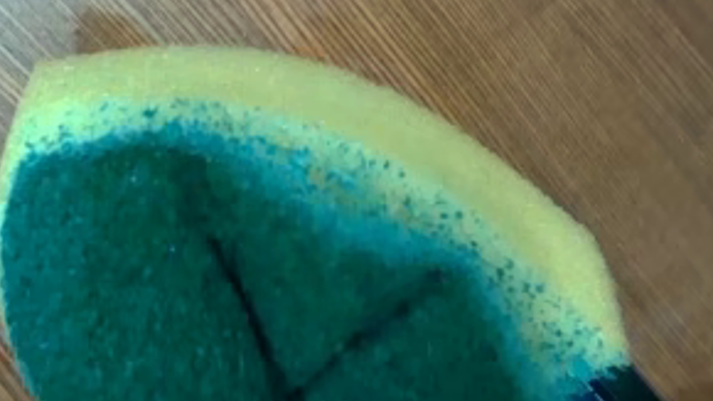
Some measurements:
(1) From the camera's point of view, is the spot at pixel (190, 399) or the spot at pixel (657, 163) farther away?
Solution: spot at pixel (657, 163)
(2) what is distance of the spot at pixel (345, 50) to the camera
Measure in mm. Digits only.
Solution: 302
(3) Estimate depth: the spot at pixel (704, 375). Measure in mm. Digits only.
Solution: 361
